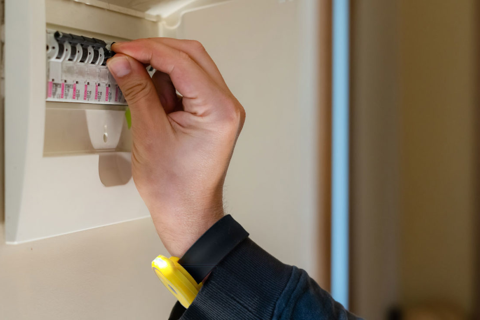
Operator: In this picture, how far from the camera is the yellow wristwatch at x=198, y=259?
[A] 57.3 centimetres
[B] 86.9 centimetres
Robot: [A] 57.3 centimetres
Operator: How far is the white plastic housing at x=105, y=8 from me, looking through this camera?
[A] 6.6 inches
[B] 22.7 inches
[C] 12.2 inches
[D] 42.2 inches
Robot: [B] 22.7 inches
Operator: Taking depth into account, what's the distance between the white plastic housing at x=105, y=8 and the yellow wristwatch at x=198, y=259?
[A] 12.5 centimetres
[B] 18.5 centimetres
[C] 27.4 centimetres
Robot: [B] 18.5 centimetres
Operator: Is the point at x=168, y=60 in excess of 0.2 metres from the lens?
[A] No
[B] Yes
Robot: [B] Yes
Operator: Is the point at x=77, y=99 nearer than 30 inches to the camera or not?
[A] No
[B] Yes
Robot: [B] Yes
